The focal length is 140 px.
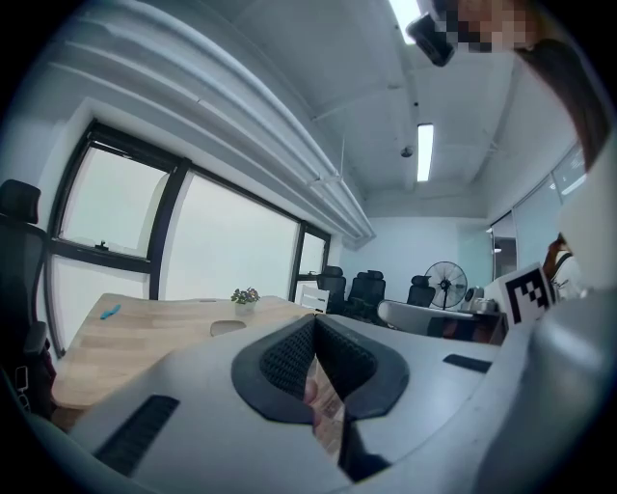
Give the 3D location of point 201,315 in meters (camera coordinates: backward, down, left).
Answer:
(-0.637, 0.386, 0.601)

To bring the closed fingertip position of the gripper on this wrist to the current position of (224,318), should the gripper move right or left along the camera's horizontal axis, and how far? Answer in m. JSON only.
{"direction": "left", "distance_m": 0.494}

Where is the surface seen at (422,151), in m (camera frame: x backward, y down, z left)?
(-1.500, -1.294, -1.541)

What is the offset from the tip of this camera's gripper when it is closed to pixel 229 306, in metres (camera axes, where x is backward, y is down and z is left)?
(-0.791, 0.375, 0.578)

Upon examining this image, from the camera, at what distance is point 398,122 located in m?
1.475

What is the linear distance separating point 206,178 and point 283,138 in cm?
79.3

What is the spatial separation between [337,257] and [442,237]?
7.922 feet

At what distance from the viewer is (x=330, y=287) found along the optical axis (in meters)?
2.217

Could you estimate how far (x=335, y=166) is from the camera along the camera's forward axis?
2285mm

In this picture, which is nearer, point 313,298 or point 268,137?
point 268,137

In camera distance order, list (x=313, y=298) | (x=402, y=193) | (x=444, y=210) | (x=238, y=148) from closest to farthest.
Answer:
(x=238, y=148) → (x=313, y=298) → (x=444, y=210) → (x=402, y=193)

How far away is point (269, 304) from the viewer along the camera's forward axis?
1.144m

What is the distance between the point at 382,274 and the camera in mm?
2498

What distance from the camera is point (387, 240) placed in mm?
3231

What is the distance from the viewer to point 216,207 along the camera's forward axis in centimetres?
123.6

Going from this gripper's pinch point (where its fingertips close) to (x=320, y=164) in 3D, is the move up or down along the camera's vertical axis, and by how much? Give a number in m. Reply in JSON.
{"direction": "up", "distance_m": 0.770}

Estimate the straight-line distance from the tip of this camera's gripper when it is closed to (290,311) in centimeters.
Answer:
107.6

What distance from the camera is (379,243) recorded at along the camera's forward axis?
331.2 centimetres

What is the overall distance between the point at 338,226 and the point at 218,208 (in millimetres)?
2025

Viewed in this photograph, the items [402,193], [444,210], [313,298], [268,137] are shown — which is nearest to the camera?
[268,137]

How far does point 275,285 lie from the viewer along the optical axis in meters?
1.920

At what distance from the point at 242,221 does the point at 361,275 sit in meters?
2.539

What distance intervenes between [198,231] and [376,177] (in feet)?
11.595

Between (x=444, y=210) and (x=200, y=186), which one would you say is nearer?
(x=200, y=186)

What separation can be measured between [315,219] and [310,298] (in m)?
1.114

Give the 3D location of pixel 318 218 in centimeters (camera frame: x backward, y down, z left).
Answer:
(-210.7, -39.9, -11.2)
